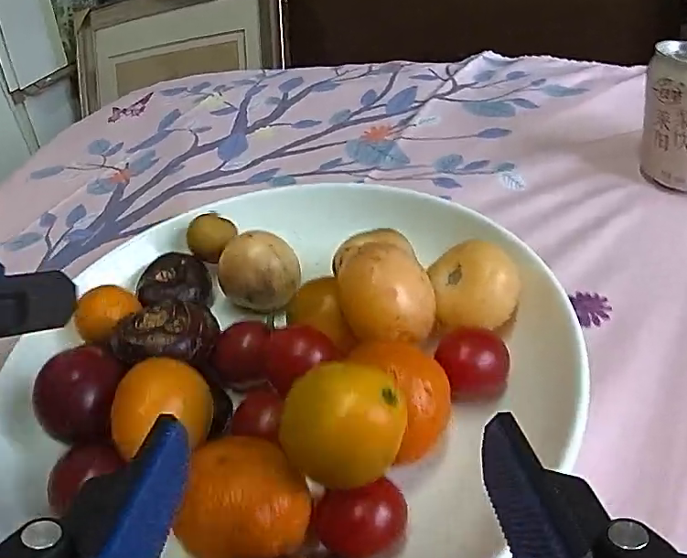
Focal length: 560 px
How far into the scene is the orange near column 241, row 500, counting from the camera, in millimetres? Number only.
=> 157
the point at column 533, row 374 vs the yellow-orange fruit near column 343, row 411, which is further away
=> point at column 533, row 374
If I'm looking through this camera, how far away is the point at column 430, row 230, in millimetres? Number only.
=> 286
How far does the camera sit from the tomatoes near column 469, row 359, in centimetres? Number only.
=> 20.6
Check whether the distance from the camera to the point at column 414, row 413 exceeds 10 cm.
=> Yes.
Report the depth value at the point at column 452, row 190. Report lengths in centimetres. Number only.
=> 36.4
